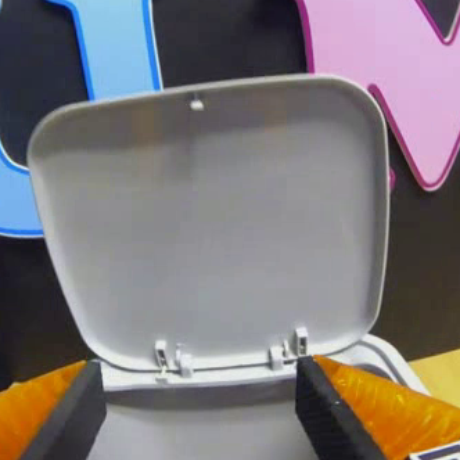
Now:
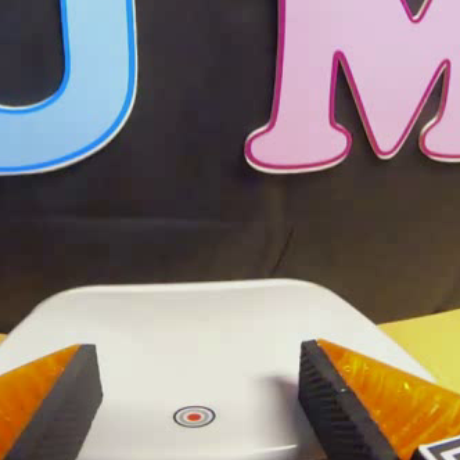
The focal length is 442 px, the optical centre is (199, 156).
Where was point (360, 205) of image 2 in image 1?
[412, 240]
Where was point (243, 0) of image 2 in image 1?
[267, 40]
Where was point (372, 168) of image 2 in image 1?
[418, 201]
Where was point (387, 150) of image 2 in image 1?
[432, 181]
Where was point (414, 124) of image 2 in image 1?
[458, 150]
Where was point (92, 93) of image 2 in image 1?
hidden
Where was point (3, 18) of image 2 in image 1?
[26, 78]
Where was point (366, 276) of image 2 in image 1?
[424, 308]
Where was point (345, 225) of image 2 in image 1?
[397, 261]
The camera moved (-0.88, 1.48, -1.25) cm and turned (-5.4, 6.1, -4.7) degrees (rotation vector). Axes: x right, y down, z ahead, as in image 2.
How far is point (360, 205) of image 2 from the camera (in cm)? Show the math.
In image 1: (412, 240)
Lens distortion: too large to triangulate
Depth: about 50.9 cm
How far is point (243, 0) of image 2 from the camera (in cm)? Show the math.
In image 1: (267, 40)
Lens distortion: too large to triangulate
Depth: about 39.9 cm
